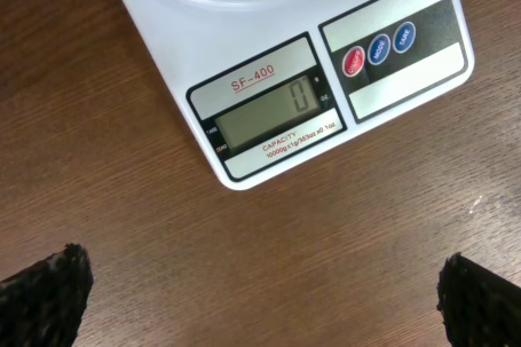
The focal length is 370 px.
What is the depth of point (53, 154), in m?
0.20
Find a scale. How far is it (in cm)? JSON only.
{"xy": [302, 28], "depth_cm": 18.2}
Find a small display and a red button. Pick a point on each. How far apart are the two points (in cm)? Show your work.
Small display: at (287, 104), depth ≈ 19.1 cm
Red button: at (354, 61), depth ≈ 18.9 cm
Gap in the image plane ≈ 4.0 cm
Depth gap = 19.1 - 18.9 = 0.2 cm
Straight-line distance = sqrt(gap in the image plane^2 + depth gap^2) = sqrt(4.0^2 + 0.2^2) = 4.0 cm
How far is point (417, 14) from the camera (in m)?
0.19
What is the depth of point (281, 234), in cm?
22.2
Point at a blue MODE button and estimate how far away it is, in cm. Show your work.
Location: (404, 36)
Edge pixels: (404, 23), (404, 52)
Span in pixels = 52 - 23 = 29 px
True span ≈ 1.4 cm
Depth = focal length * true span / span in pixels = 370 * 1.4 / 29 = 17.9 cm
